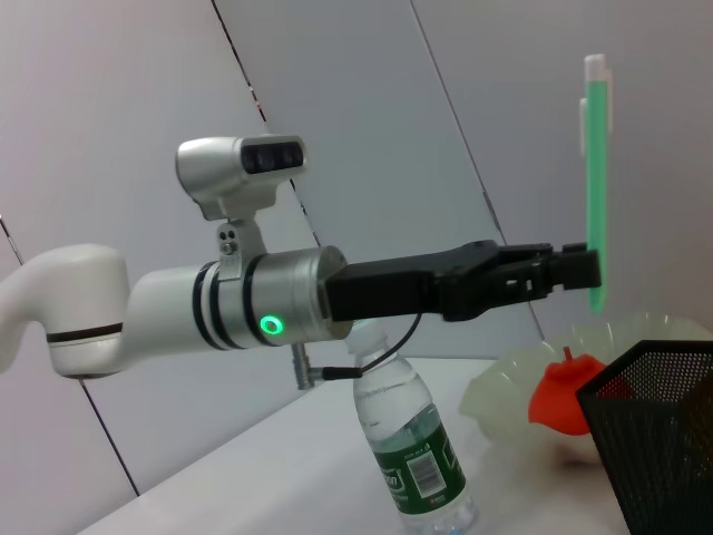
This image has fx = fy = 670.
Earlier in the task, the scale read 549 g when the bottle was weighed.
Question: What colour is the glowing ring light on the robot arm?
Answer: Green

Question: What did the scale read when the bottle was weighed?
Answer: The scale read 549 g.

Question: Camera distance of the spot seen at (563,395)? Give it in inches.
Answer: 21.6 inches

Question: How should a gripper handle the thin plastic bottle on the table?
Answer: Grip gently, without squeezing hard

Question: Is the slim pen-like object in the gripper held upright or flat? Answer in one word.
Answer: Upright

